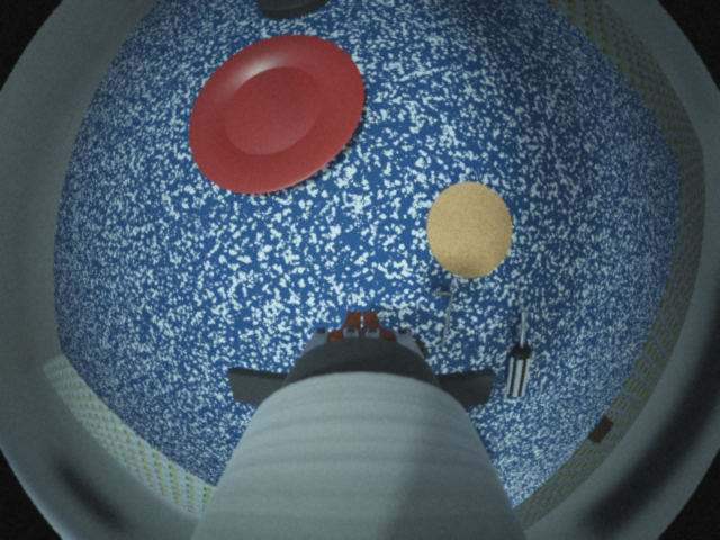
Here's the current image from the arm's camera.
Is the hex key @ column 448, row 314 further left than the gripper is? Answer: No.
Give the horizontal offset in the image from the fingertips to the plate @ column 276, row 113. In cm, please. Round it. Reply in plain English. Answer: 8 cm to the left to line up with the plate.
quick check: the coaster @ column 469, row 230 left or right of the tool tip
Reply in plain English. Answer: Right, no doubt.
I need to line up with the screwdriver. How far sideways? In cm, please. Round it. Reply in plain English. Answer: From here, 16 cm to the right.
